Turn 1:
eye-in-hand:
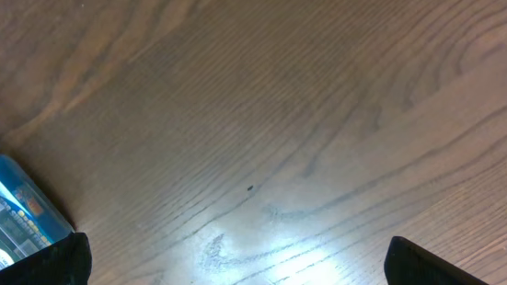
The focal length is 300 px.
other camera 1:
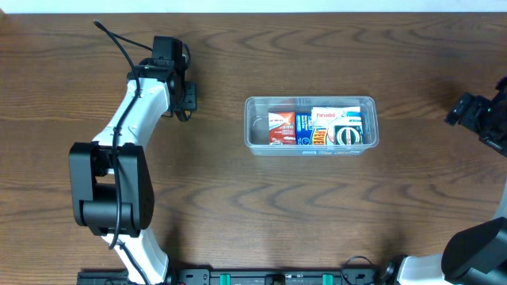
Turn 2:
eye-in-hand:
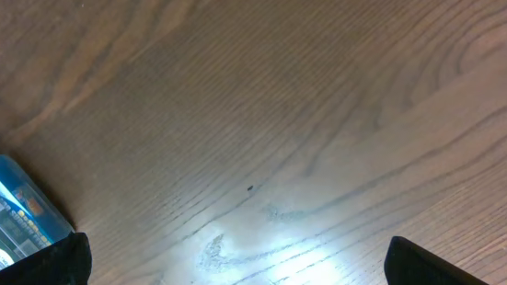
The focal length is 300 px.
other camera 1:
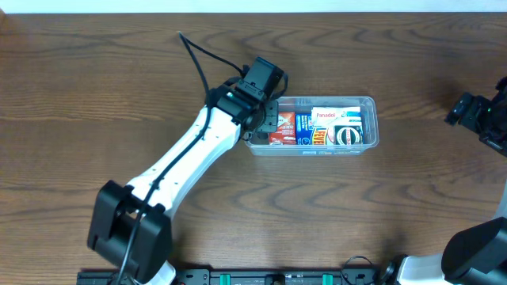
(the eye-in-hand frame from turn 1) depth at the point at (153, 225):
286 mm
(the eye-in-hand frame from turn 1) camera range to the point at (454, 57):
276 mm
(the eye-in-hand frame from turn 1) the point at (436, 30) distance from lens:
271 mm
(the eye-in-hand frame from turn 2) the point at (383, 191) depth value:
293 mm
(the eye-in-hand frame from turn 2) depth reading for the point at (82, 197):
278 mm
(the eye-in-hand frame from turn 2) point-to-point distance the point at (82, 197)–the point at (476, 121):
378 mm
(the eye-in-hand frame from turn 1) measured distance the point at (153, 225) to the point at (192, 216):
39 mm
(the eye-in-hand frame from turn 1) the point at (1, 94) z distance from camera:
258 mm
